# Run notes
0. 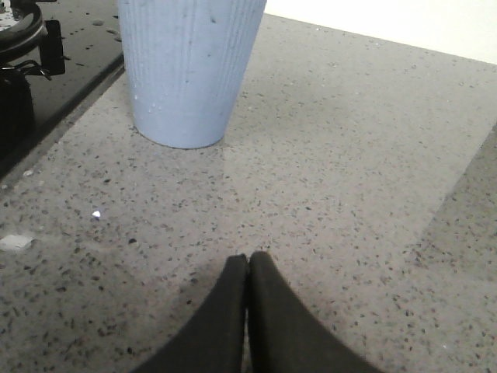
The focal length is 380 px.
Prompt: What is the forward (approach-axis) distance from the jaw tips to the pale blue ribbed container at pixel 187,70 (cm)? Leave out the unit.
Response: 9.2

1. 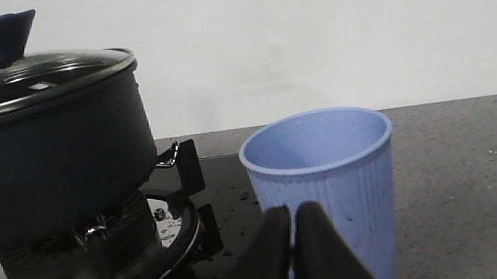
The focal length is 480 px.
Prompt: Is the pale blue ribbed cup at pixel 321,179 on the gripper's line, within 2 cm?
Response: nope

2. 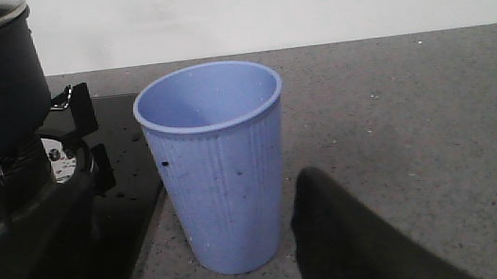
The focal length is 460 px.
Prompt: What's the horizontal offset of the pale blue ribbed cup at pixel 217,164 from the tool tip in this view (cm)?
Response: right 1.0

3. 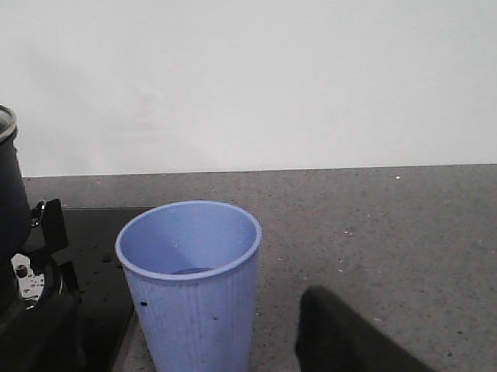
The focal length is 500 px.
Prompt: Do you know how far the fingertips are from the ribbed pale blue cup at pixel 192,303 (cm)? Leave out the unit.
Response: 14.4

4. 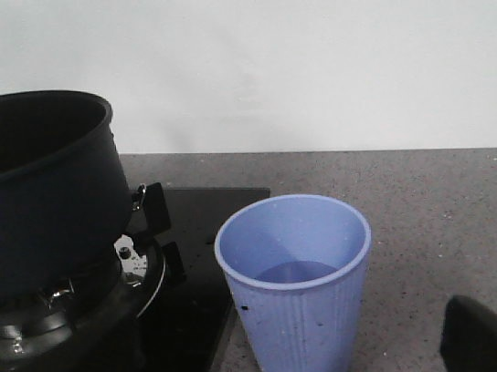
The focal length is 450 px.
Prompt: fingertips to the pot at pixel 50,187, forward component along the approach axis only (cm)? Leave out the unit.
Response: 14.6

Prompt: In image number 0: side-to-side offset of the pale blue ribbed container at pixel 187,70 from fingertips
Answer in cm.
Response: left 3.0

